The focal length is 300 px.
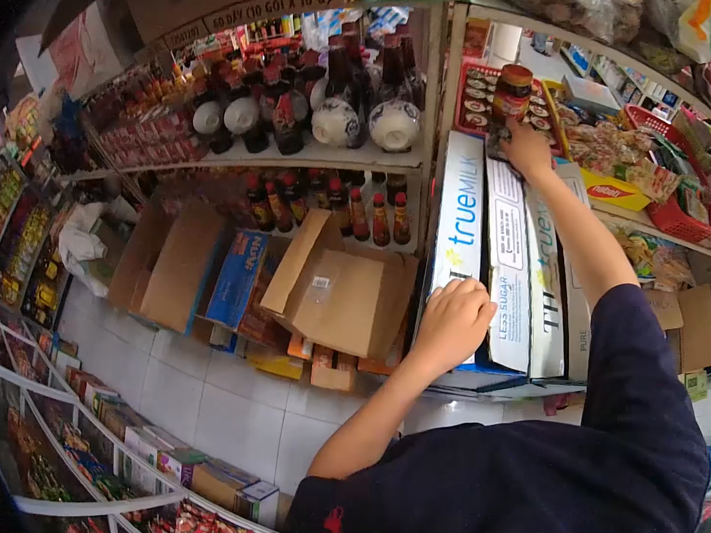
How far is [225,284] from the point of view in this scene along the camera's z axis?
30.75 inches

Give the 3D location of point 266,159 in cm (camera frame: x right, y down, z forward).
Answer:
(-24.2, -27.5, 73.1)

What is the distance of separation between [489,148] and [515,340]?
0.311 metres

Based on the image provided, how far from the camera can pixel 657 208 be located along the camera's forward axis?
44.6 centimetres

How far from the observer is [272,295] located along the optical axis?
685 mm

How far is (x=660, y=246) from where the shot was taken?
0.722m

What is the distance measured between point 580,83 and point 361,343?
0.970 meters

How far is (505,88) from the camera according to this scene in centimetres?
47.5

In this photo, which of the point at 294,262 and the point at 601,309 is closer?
the point at 601,309

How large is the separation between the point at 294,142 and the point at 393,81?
0.284 m

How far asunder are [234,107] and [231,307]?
0.494 m

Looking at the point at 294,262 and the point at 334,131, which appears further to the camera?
the point at 294,262

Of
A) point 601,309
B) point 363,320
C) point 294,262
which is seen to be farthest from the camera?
point 363,320

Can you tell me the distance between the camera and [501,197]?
389mm

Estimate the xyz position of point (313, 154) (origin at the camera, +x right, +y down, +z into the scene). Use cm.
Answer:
(-10.9, -27.3, 69.9)

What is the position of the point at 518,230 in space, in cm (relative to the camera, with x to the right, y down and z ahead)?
(22.4, -5.2, 37.1)

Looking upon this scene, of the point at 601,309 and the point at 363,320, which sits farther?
the point at 363,320

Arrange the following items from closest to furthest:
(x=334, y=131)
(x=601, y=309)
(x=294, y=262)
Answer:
(x=601, y=309) < (x=334, y=131) < (x=294, y=262)

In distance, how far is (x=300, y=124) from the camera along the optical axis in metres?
0.642

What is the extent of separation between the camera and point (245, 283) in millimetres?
768

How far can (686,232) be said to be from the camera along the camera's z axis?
40.7 centimetres

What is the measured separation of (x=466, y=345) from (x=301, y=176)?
0.917 metres

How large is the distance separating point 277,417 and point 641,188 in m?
1.562
